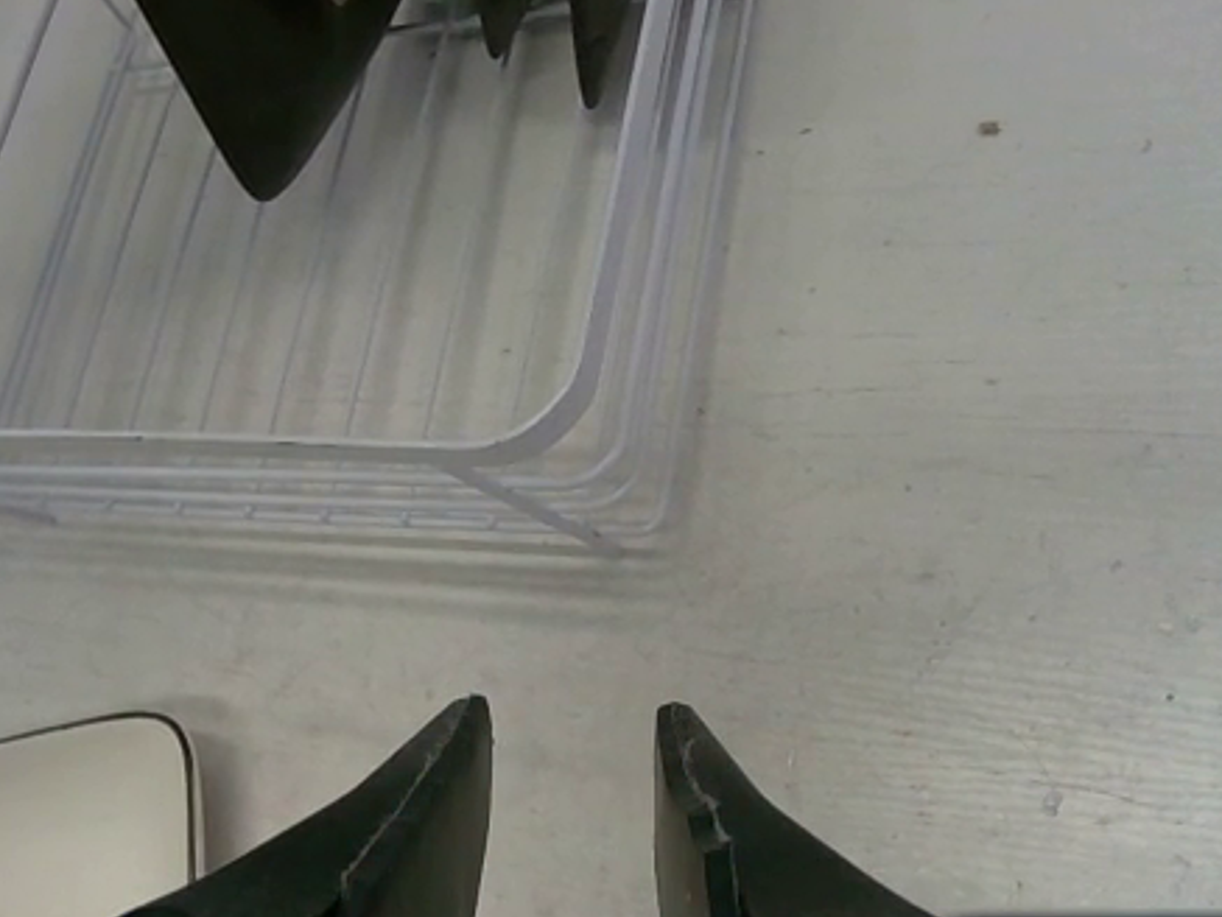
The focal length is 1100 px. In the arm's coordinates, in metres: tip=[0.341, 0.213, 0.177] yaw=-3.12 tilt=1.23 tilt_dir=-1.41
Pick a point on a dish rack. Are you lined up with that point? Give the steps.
Dish rack: at (437, 342)
Spot straight below the gripper: (809, 845)
Error right in the picture ≈ -0.117 m
Error up in the picture ≈ 0.172 m
Picture right, in the arm's axes = (cos(yaw), sin(yaw)) = (cos(-3.12), sin(-3.12)) = (-1.000, -0.022)
Picture up, in the arm's axes = (-sin(yaw), cos(yaw)) = (0.022, -1.000)
Move = error right * picture right + error up * picture up = -0.117 * (-1.000, -0.022) + 0.172 * (0.022, -1.000) = (0.121, -0.169) m
New position = tip + move = (0.341, 0.213) + (0.121, -0.169) = (0.462, 0.044) m
Distance to move = sqrt(0.121^2 + (-0.169)^2) = 0.208 m
Lined up (within 0.02 m)? 0.208 >= 0.02, so no
